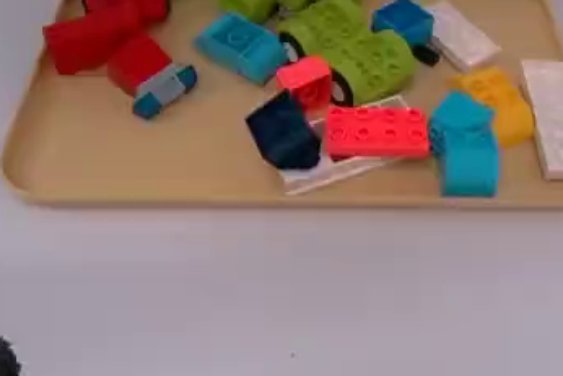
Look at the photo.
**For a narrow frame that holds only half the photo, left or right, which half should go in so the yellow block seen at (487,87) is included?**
right

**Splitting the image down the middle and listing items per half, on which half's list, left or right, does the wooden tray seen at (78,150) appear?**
left

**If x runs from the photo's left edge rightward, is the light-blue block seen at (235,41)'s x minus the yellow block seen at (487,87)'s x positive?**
no

